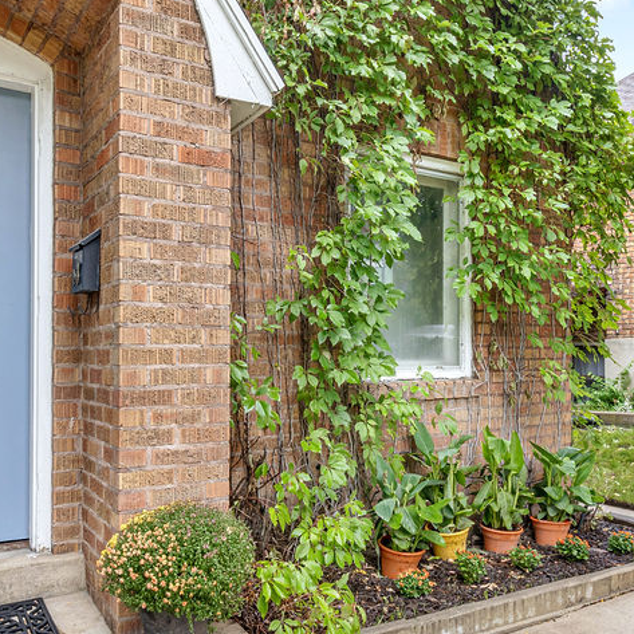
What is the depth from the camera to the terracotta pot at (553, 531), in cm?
420.3
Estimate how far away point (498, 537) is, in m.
4.035
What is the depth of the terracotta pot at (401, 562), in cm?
349.0
